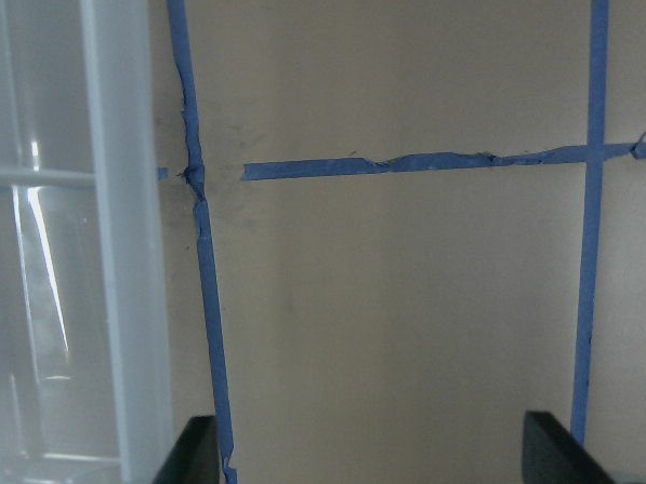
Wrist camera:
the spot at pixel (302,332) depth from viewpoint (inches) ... 13
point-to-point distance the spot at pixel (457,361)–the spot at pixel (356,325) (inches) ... 3
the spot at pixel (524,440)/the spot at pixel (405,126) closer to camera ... spot at pixel (524,440)
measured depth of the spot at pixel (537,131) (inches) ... 12
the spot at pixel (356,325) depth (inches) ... 13
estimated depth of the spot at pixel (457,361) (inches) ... 13
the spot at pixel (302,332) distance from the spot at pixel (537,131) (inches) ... 8
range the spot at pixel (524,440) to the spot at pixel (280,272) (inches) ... 8
